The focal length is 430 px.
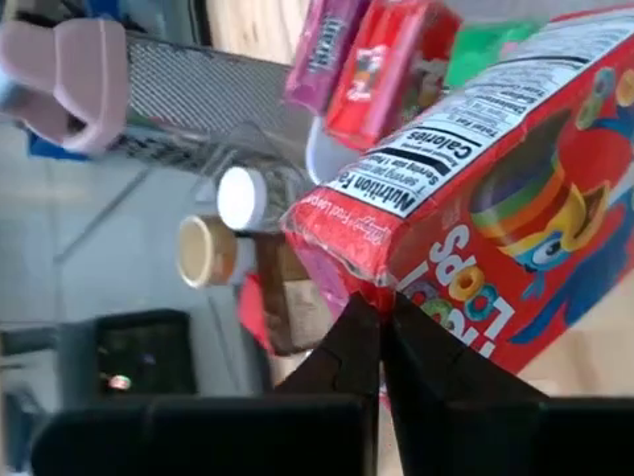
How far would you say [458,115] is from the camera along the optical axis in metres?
0.124

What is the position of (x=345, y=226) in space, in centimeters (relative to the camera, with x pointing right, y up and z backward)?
(0.7, 0.3, -10.7)

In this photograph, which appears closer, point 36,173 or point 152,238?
point 152,238

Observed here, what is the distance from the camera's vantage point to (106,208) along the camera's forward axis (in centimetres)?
335.6

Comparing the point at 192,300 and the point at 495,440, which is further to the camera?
the point at 192,300

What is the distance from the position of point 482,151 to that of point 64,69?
0.874ft

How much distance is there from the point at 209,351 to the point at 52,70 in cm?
211.6

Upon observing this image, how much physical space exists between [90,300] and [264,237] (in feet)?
12.407

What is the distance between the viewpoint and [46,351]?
7.407ft

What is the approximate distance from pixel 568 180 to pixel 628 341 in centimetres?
15.8

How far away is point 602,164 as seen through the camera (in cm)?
12.7

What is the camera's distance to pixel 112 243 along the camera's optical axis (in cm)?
322.7

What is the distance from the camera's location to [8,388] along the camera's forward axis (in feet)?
7.383

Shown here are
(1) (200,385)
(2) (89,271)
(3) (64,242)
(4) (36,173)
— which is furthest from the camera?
(4) (36,173)

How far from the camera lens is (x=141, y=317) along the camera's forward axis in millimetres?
2269

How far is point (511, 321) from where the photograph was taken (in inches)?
4.90

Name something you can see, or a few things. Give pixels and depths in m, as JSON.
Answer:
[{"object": "small red cereal box", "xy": [497, 198], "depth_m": 0.110}]

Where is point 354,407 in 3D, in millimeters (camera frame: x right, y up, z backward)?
(3, -14, -35)
